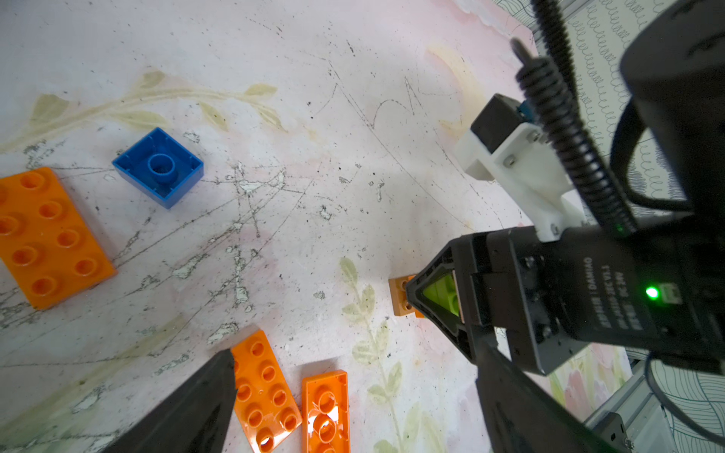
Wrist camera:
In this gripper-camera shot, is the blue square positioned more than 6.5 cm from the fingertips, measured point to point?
Yes.
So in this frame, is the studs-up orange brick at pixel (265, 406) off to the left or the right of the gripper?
Left.
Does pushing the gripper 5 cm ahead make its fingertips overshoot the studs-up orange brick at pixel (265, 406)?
Yes.
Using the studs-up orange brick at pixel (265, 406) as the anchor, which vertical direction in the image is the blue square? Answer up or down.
Up.
